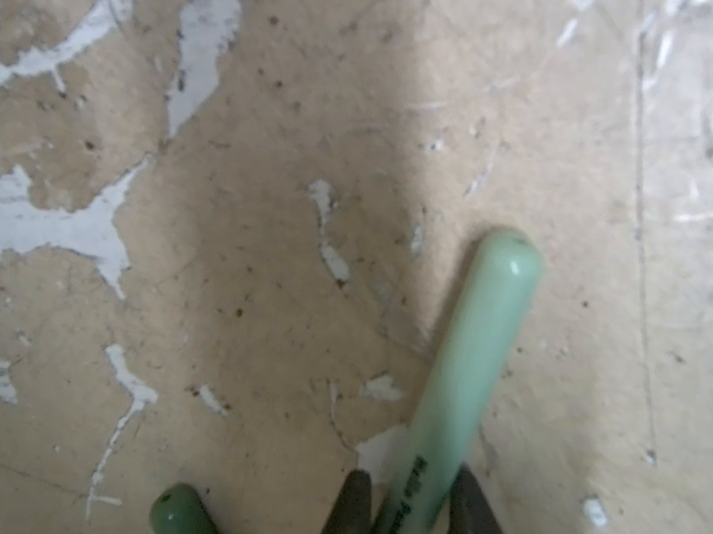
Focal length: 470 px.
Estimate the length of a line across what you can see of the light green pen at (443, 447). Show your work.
True span ≈ 1.1 cm
Endpoints: (407, 433), (466, 456)
Apparent span = sqrt((466 - 407)^2 + (456 - 433)^2) = 63 px
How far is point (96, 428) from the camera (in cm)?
11.5
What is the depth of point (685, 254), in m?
0.07
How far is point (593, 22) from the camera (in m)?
0.07
